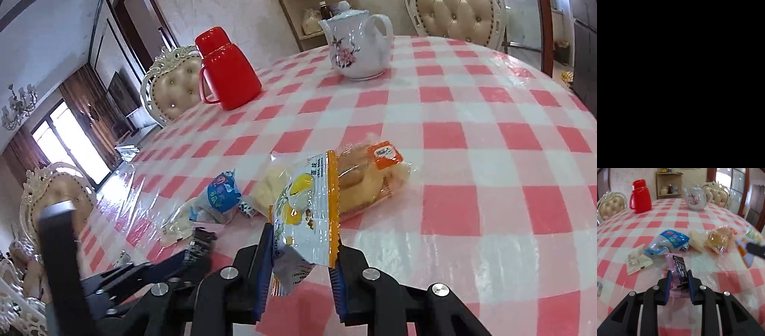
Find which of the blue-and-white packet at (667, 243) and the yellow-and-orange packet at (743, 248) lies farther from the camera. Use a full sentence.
Measured from the camera, the farther of the blue-and-white packet at (667, 243) and the yellow-and-orange packet at (743, 248) is the blue-and-white packet.
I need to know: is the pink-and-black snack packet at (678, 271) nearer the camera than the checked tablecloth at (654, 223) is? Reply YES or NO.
YES
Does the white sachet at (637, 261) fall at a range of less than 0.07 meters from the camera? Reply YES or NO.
NO
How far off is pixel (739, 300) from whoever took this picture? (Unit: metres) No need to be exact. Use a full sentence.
Looking through the camera, pixel (739, 300) is about 0.11 meters away.
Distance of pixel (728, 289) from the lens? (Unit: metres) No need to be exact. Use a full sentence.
In camera coordinates, pixel (728, 289) has a depth of 0.13 meters.
